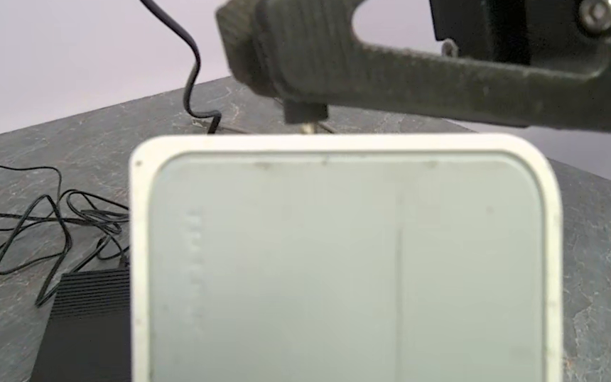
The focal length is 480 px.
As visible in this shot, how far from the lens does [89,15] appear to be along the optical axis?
64.8cm

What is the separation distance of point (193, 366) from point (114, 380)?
9.92 inches

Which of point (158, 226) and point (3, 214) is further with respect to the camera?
point (3, 214)

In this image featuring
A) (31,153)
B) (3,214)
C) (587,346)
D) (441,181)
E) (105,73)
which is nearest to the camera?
(441,181)

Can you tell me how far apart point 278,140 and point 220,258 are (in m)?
0.018

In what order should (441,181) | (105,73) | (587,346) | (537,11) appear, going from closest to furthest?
(441,181)
(537,11)
(587,346)
(105,73)

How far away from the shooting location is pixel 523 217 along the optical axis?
6.9 cm

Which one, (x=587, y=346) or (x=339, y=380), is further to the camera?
(x=587, y=346)

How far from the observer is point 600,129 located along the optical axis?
3.51 inches

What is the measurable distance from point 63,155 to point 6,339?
26.2 centimetres

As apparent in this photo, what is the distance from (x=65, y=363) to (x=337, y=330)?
281 millimetres

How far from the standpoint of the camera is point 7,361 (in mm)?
333

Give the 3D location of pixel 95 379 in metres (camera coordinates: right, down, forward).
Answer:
(-0.119, 0.100, 0.294)

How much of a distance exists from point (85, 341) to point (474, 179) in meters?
0.305

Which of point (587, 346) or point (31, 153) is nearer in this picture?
point (587, 346)

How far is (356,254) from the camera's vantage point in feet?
0.233

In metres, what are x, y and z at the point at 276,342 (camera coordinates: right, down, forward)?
(-0.004, 0.020, 0.073)

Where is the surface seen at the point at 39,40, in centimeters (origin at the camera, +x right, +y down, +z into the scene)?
(-33.2, -17.9, 61.1)

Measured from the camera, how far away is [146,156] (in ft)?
0.235

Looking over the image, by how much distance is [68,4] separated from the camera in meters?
0.625

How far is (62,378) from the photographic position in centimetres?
29.5

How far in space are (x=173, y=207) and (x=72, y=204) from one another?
0.458 m

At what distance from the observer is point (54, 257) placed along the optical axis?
41.8cm
